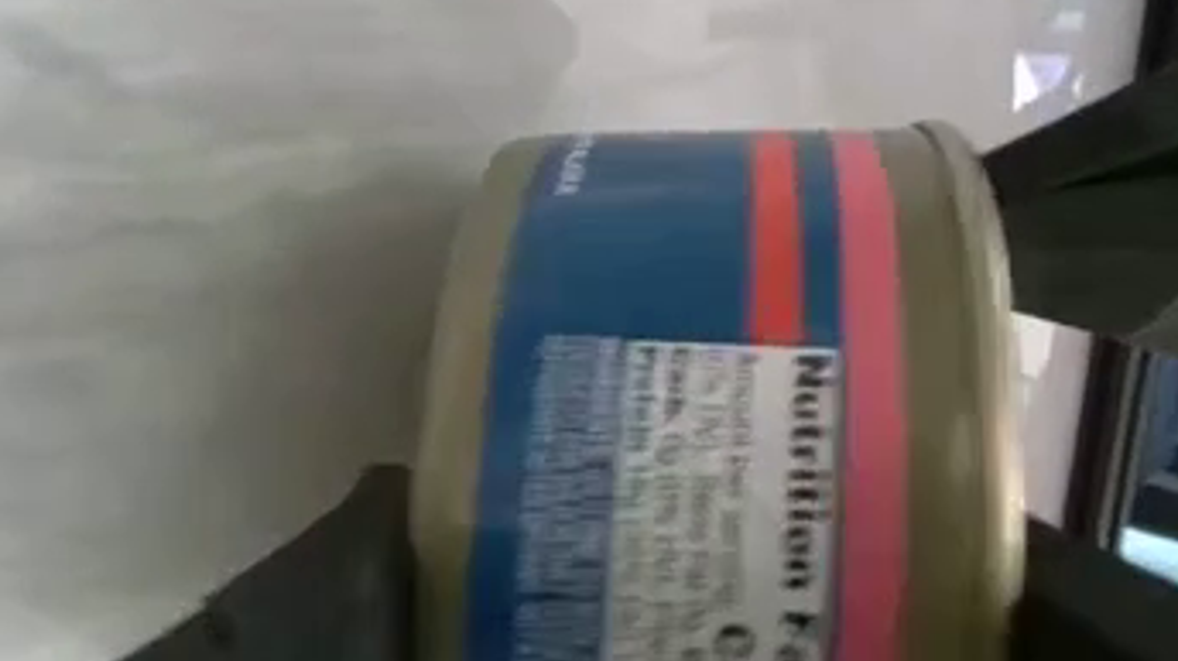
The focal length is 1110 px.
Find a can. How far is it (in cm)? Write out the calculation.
Location: (717, 522)
Edge pixels: (416, 542), (1022, 525)
Apparent size = √((1022 - 416)² + (542 - 525)²) = 606 px
Physical size ≈ 4.5 cm
Depth = focal length · physical size / apparent size = 1110 · 4.5 / 606 = 8.2 cm
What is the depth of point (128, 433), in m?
0.116
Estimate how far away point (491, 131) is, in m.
0.157
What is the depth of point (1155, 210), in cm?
12.9
